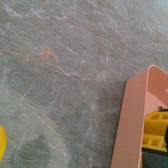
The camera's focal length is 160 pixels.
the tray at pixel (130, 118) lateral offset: 5.2 centimeters to the right
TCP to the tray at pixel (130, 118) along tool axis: 7.5 centimeters
